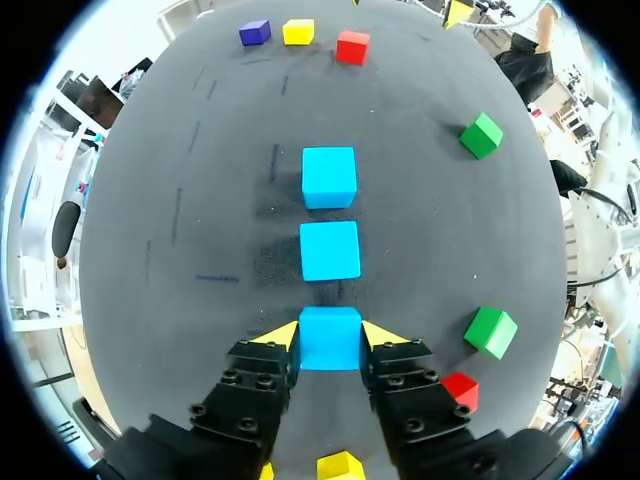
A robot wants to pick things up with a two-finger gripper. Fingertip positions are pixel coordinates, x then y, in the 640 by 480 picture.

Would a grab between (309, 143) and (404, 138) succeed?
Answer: No

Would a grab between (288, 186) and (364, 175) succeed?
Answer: Yes

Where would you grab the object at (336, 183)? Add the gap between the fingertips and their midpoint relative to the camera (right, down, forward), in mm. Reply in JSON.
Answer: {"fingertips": [[289, 186], [365, 186]], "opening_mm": 51, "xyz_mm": [-1, -39, 135]}

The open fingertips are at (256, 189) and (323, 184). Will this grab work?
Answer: No

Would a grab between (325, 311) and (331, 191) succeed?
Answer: No

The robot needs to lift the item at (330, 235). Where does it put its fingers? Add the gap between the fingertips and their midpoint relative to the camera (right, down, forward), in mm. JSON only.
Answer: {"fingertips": [[287, 256], [370, 252]], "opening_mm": 52, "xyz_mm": [0, 6, 129]}

